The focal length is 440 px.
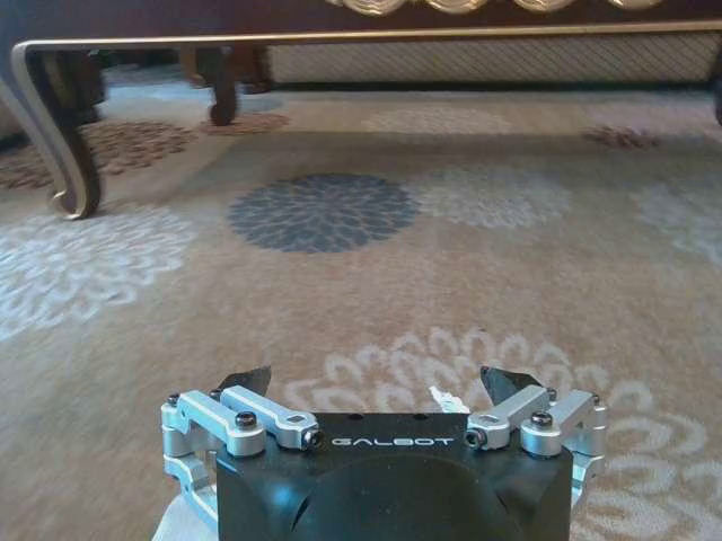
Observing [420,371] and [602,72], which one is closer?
[420,371]

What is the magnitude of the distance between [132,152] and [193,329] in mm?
890

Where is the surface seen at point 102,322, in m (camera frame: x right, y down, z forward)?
(-0.348, 0.068, 0.603)

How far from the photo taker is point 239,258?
73.6 cm

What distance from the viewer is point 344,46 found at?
68.19 inches

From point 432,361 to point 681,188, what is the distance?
0.760m

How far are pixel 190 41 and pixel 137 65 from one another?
2.540 meters

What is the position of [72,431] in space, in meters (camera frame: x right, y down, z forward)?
(-0.293, 0.163, 0.453)

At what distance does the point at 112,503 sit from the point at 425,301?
42.2 cm

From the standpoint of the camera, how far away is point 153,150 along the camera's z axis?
49.76 inches

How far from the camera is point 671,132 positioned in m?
1.232

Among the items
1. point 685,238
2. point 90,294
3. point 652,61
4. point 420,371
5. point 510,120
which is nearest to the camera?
point 420,371

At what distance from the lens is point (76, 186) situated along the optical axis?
2.779 feet

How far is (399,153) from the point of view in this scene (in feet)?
3.781

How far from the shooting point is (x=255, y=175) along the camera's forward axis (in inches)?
41.72

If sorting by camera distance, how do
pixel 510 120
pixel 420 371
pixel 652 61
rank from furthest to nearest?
pixel 652 61 → pixel 510 120 → pixel 420 371

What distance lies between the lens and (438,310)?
601 millimetres

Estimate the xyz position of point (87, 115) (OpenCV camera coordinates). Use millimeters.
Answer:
(-940, -556, 1535)

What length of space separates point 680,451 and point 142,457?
0.511m

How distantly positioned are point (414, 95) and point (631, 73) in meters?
0.801

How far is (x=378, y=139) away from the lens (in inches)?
50.32

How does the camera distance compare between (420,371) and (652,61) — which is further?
(652,61)

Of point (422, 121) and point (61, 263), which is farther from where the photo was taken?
point (422, 121)
